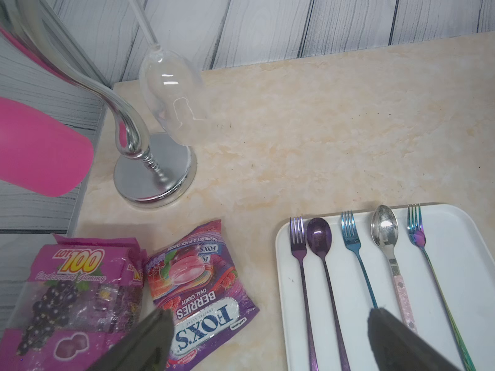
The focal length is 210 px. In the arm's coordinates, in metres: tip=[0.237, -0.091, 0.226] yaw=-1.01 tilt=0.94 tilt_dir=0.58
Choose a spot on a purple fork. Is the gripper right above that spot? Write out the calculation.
Purple fork: pixel (296, 224)
Where the gripper would land: (266, 310)
Offset right in the picture ≈ 0.048 m
Offset up in the picture ≈ 0.109 m
Picture right, in the arm's axes = (cos(yaw), sin(yaw)) = (cos(-1.01), sin(-1.01)) = (0.532, -0.847)
Picture up, in the arm's axes = (-sin(yaw), cos(yaw)) = (0.847, 0.532)
Move = offset right · picture right + offset up · picture up = 0.048 · (0.532, -0.847) + 0.109 · (0.847, 0.532) = (0.118, 0.017) m
Goal = tip + move = (0.237, -0.091) + (0.118, 0.017) = (0.355, -0.074) m
Distance to move = √(0.118² + 0.017²) = 0.119 m
Lined up (within 0.02 m)? 0.119 ≥ 0.02, so no
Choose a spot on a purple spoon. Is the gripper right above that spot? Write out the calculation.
Purple spoon: pixel (318, 233)
Where the gripper would land: (266, 310)
Offset right in the picture ≈ 0.079 m
Offset up in the picture ≈ 0.094 m
Picture right, in the arm's axes = (cos(yaw), sin(yaw)) = (cos(-1.01), sin(-1.01)) = (0.532, -0.847)
Picture up, in the arm's axes = (-sin(yaw), cos(yaw)) = (0.847, 0.532)
Move = offset right · picture right + offset up · picture up = 0.079 · (0.532, -0.847) + 0.094 · (0.847, 0.532) = (0.122, -0.017) m
Goal = tip + move = (0.237, -0.091) + (0.122, -0.017) = (0.359, -0.108) m
Distance to move = √(0.122² + (-0.017)²) = 0.123 m
Lined up (within 0.02 m)? 0.123 ≥ 0.02, so no
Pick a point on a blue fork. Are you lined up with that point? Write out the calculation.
Blue fork: pixel (347, 219)
Where the gripper would land: (266, 310)
Offset right in the picture ≈ 0.129 m
Offset up in the picture ≈ 0.116 m
Picture right, in the arm's axes = (cos(yaw), sin(yaw)) = (cos(-1.01), sin(-1.01)) = (0.532, -0.847)
Picture up, in the arm's axes = (-sin(yaw), cos(yaw)) = (0.847, 0.532)
Move = offset right · picture right + offset up · picture up = 0.129 · (0.532, -0.847) + 0.116 · (0.847, 0.532) = (0.167, -0.048) m
Goal = tip + move = (0.237, -0.091) + (0.167, -0.048) = (0.404, -0.139) m
Distance to move = √(0.167² + (-0.048)²) = 0.174 m
Lined up (within 0.02 m)? 0.174 ≥ 0.02, so no
